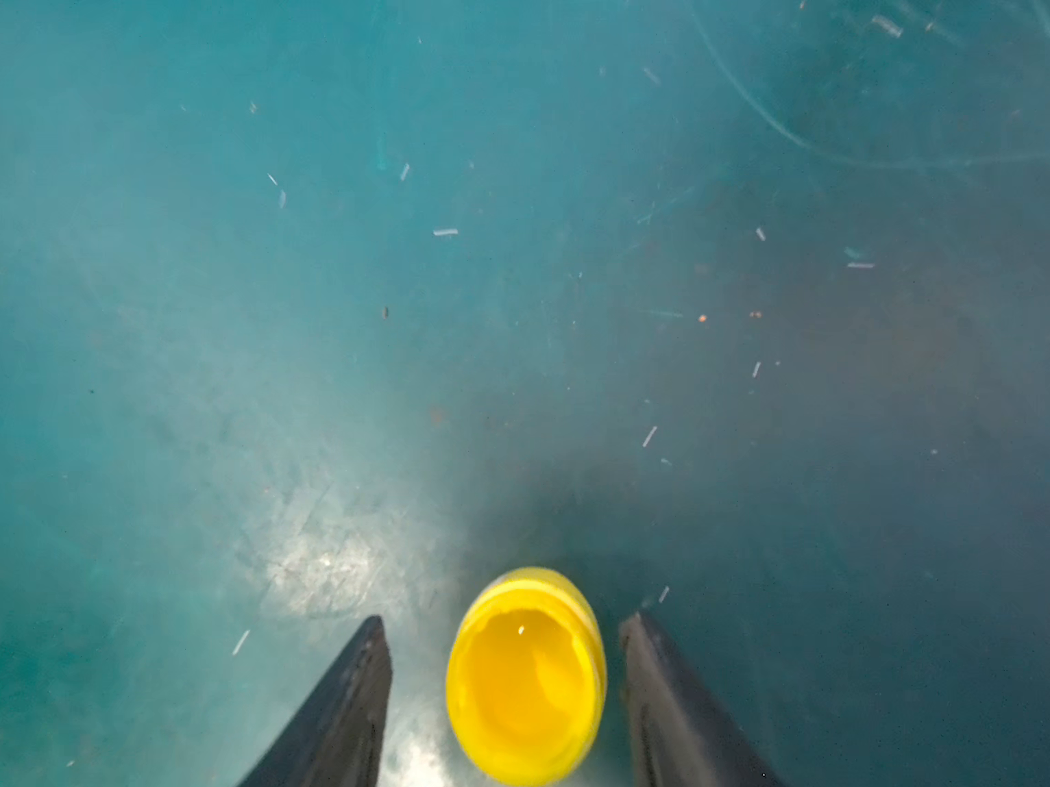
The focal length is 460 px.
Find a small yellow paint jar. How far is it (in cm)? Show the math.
Position in the image: (521, 626)
Opposite edges: (447, 667), (605, 686)
Size in pixels = sqrt((605 - 447)^2 + (686 - 667)^2) = 159 px
Real size ≈ 2.9 cm
Distance from the camera = focal length * real size / size in pixels = 460 * 2.9 / 159 = 8.4 cm
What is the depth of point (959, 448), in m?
0.11
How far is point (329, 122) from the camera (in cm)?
16.3
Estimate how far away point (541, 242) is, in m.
0.14
